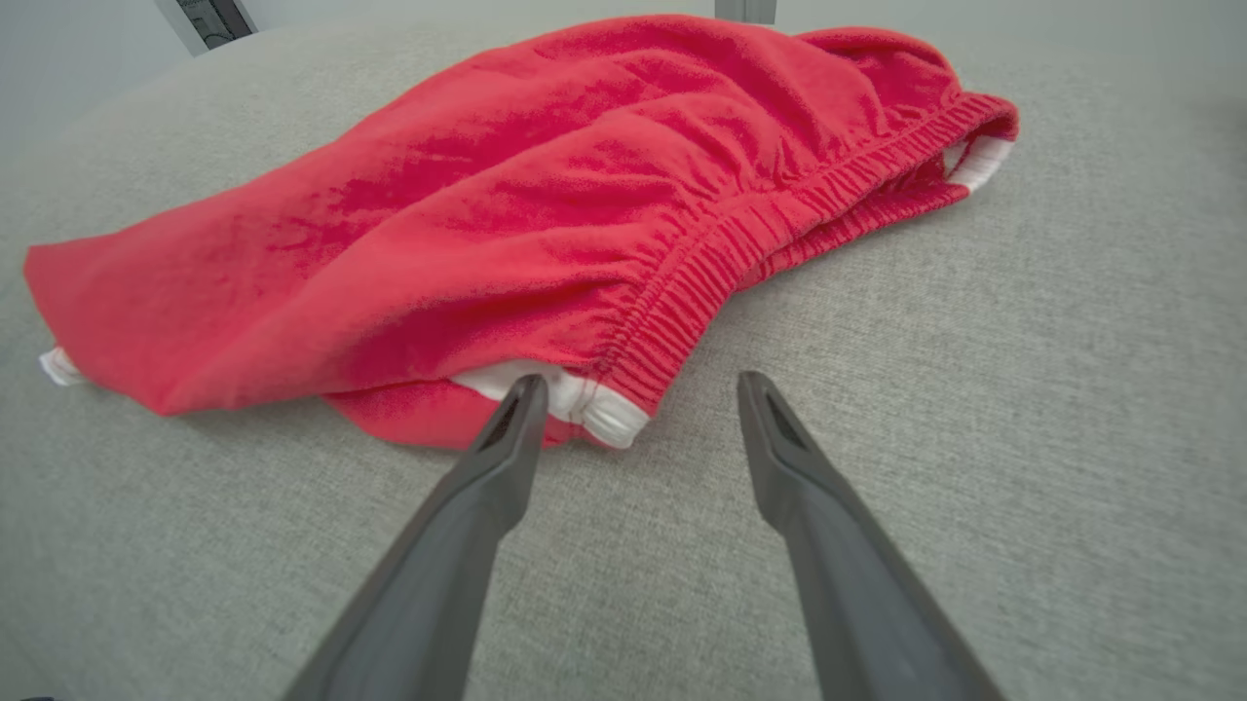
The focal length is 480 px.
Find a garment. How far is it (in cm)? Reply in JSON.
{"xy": [526, 230], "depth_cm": 13.4}
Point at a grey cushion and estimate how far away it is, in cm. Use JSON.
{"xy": [998, 351], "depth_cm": 13.7}
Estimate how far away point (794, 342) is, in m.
0.147
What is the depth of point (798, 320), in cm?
15.1
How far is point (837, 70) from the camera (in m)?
0.166
